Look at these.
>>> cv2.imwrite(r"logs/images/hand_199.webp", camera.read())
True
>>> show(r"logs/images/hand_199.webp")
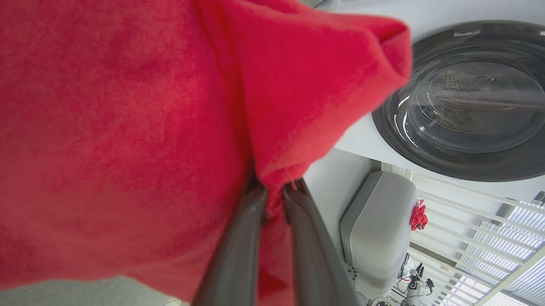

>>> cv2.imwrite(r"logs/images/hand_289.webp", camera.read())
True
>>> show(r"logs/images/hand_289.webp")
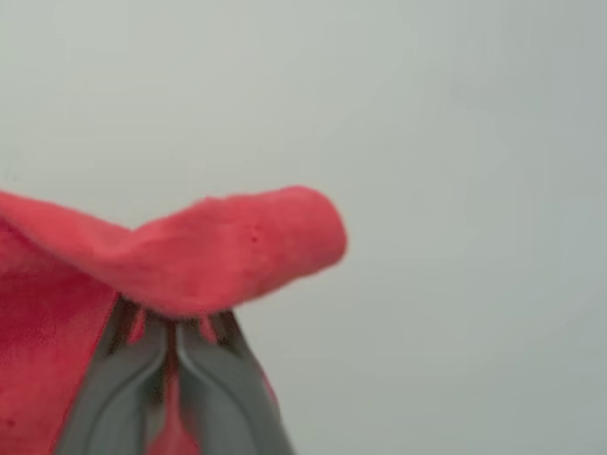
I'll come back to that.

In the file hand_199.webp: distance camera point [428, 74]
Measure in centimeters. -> 51.4 cm
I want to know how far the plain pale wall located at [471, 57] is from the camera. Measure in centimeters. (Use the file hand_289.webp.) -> 49.8 cm
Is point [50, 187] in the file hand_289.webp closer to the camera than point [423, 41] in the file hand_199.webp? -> no
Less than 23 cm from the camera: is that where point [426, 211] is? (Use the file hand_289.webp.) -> no
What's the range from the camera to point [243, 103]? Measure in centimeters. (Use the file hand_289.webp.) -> 53.2 cm
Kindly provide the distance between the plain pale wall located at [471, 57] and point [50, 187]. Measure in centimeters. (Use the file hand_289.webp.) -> 42.1 cm
